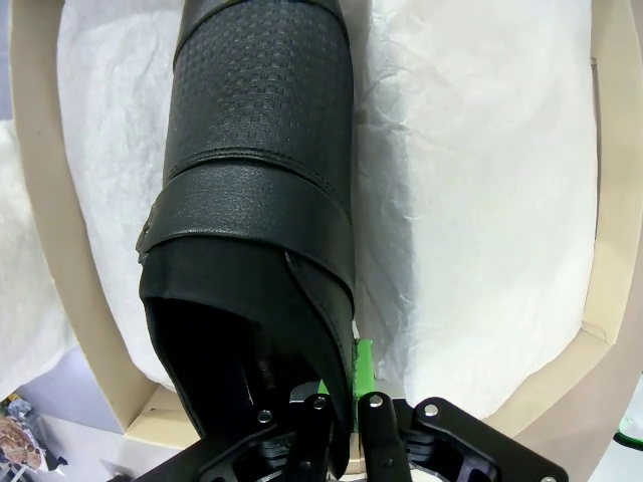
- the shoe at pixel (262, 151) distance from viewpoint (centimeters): 10
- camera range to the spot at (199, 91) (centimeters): 10
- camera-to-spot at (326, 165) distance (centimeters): 11
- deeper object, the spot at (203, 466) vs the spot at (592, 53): spot at (592, 53)
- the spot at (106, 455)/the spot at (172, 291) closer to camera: spot at (172, 291)
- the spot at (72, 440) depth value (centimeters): 214
